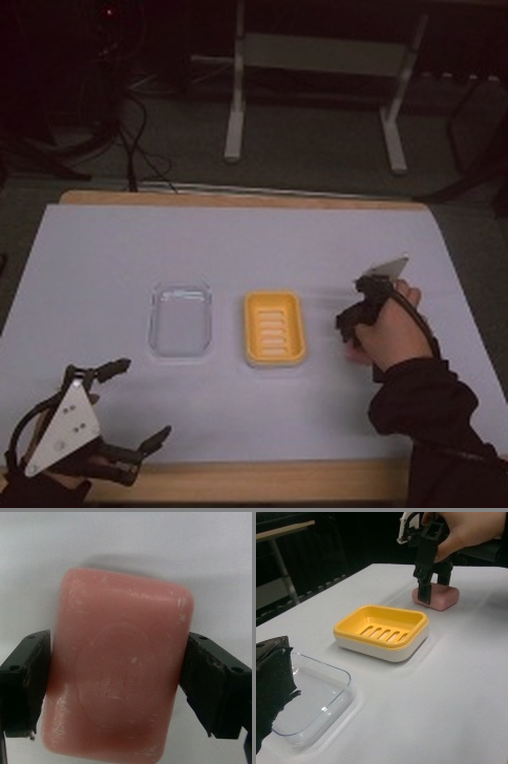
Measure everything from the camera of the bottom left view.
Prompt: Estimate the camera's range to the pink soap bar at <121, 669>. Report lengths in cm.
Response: 7.8 centimetres.

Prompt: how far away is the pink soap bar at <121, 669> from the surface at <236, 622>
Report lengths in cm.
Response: 7.7 centimetres.

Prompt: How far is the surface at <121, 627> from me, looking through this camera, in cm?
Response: 7.7 centimetres.

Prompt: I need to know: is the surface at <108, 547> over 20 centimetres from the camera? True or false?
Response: False.

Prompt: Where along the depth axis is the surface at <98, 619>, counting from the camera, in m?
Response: 0.075 metres.

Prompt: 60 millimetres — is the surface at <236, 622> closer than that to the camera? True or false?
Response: False.

